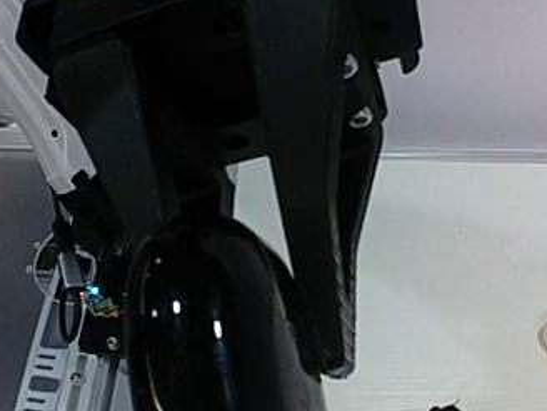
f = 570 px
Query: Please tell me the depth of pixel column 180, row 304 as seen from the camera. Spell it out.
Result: seventy-eight millimetres
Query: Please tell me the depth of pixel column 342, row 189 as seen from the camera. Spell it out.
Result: one hundred thirty-eight millimetres
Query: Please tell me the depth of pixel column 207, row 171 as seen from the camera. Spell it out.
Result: one hundred forty-seven millimetres
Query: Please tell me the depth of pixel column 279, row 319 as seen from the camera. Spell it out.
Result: eighty-two millimetres
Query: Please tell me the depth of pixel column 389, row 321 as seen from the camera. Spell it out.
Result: five hundred seven millimetres
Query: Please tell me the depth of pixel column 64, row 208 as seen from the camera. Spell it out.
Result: four hundred sixty-eight millimetres
